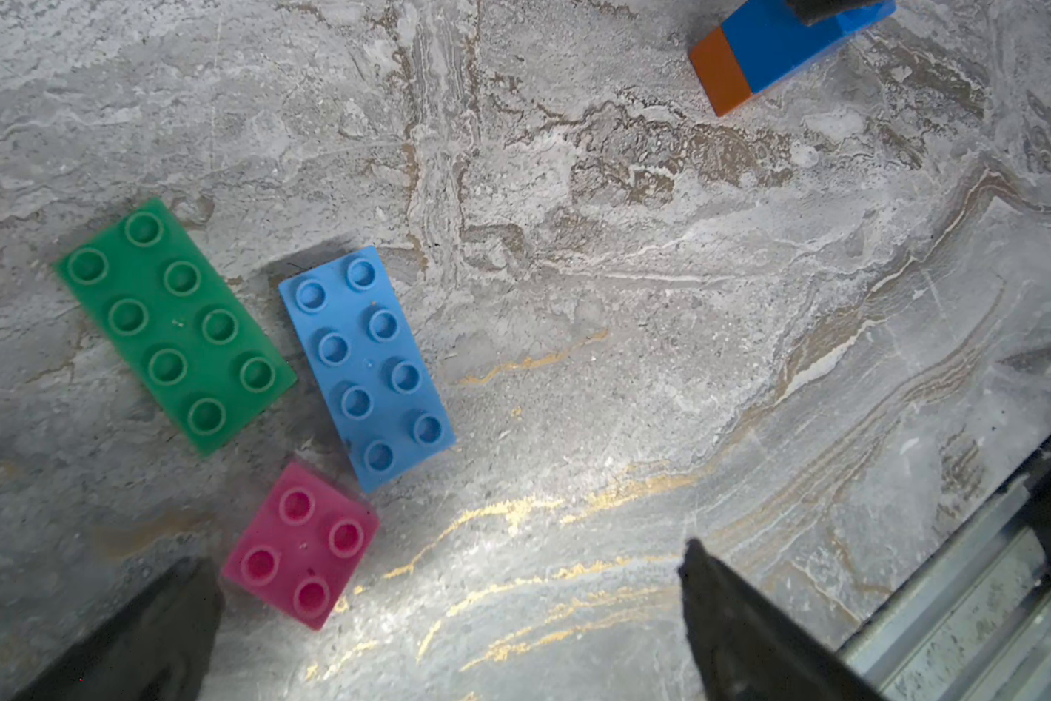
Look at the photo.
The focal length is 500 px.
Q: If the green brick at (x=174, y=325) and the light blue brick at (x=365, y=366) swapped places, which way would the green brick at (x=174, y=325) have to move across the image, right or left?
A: Right
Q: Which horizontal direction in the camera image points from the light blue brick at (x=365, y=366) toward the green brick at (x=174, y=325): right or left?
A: Left
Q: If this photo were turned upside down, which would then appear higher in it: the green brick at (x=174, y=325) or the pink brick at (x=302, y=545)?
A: The pink brick
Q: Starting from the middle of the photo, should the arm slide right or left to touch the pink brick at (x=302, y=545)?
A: Left
